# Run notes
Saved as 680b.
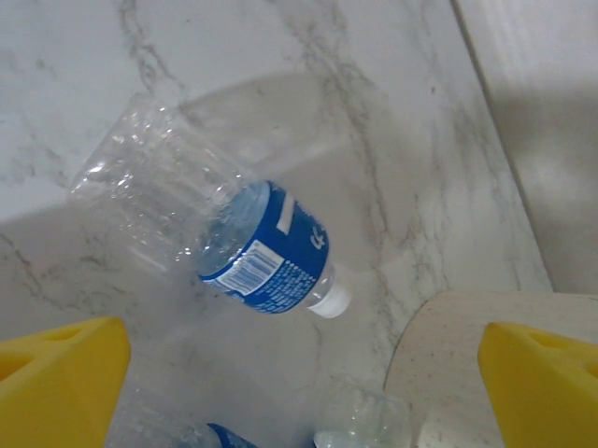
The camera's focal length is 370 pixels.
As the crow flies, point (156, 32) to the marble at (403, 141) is 22.3 centimeters.
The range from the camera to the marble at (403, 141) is 33.7 centimeters.
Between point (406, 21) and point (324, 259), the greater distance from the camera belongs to point (406, 21).
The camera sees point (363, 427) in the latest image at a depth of 23.0 centimeters.
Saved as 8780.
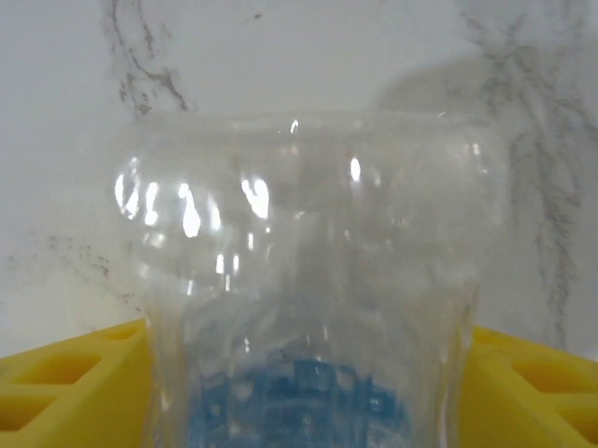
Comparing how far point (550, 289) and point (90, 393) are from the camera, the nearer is point (90, 393).
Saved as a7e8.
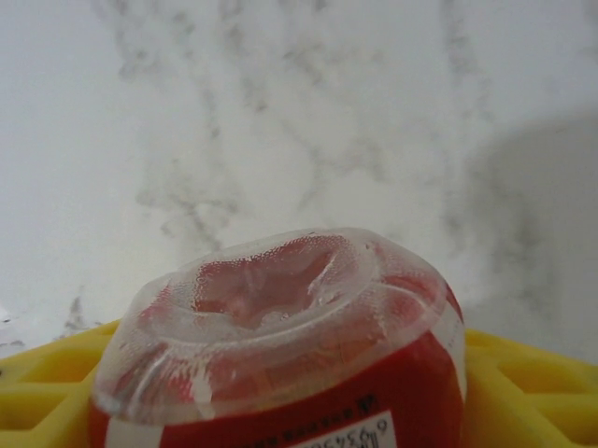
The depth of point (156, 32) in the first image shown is 20.6 centimeters.
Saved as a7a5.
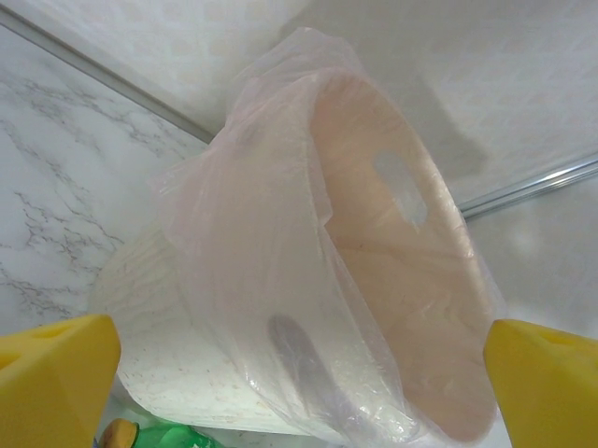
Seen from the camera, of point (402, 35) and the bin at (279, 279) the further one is point (402, 35).
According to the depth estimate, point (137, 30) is 43.7 centimeters from the camera.
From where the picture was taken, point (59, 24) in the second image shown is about 8.6 centimeters away.
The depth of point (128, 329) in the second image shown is 8.3 centimeters.
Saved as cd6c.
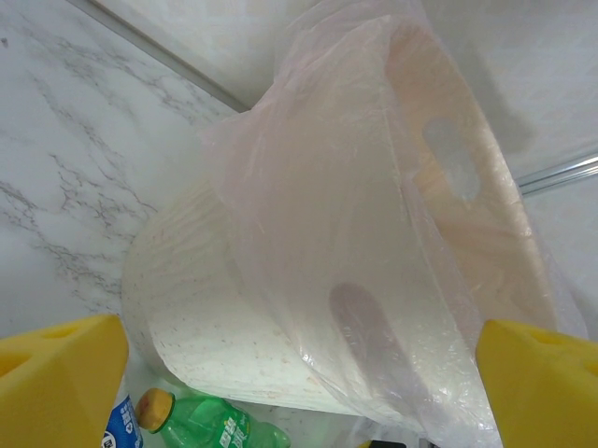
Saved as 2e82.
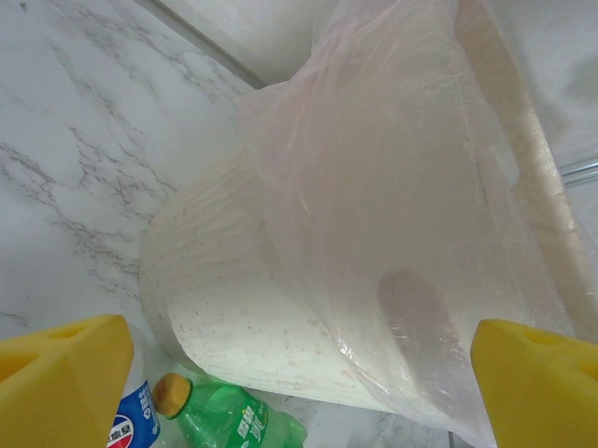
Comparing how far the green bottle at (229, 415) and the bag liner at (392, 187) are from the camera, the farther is the green bottle.
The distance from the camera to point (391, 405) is 19.1 centimeters.
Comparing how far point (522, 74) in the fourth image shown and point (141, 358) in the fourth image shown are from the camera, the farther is point (522, 74) in the fourth image shown.
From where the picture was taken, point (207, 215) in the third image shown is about 15.4 centimeters away.
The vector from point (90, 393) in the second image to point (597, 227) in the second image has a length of 21.0 centimeters.
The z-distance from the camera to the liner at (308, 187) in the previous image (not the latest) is 16.5 centimeters.
